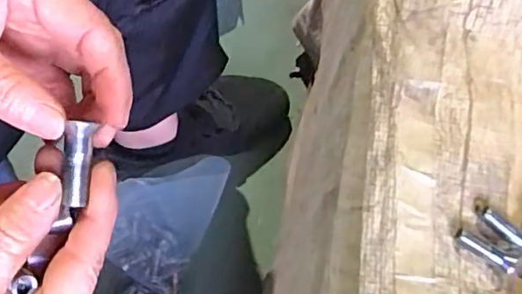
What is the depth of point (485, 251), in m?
0.349
